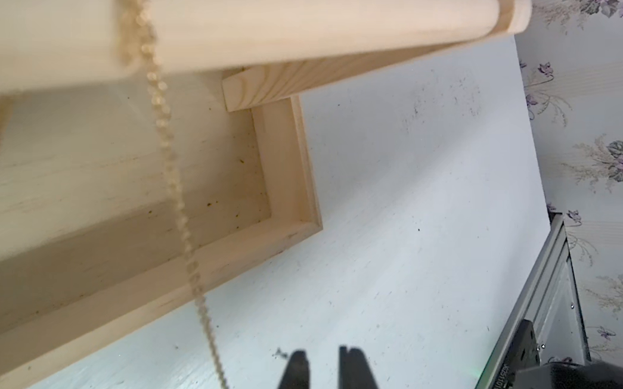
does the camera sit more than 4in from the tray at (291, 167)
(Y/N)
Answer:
Y
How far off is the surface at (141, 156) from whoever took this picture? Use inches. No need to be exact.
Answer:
7in
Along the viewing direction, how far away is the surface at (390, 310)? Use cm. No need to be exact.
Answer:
32cm
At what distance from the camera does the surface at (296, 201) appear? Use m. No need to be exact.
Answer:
0.22m
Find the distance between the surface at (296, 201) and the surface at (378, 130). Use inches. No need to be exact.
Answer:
5in
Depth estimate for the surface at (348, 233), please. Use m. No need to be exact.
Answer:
0.29m
